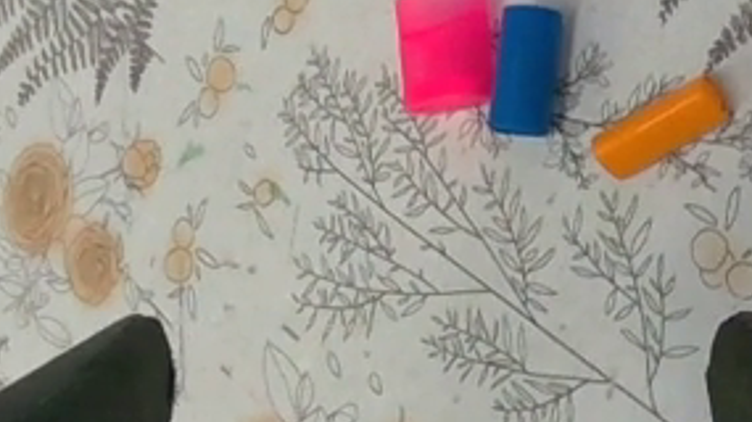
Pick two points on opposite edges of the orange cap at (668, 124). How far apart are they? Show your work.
True size ≈ 3.1 cm
Edges: (601, 162), (721, 95)
Size in the image = sqrt((721 - 601)^2 + (162 - 95)^2) = 137 px
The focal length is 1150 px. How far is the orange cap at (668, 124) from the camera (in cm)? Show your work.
Depth = focal length * true size / size in the image = 1150 * 3.1 / 137 = 26.0 cm
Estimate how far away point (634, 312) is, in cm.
26.7
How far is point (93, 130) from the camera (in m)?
0.390
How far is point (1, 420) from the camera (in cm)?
10.5
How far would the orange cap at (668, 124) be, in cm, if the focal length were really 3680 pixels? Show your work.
Depth = focal length * true size / size in the image = 3680 * 3.1 / 137 = 83.3 cm
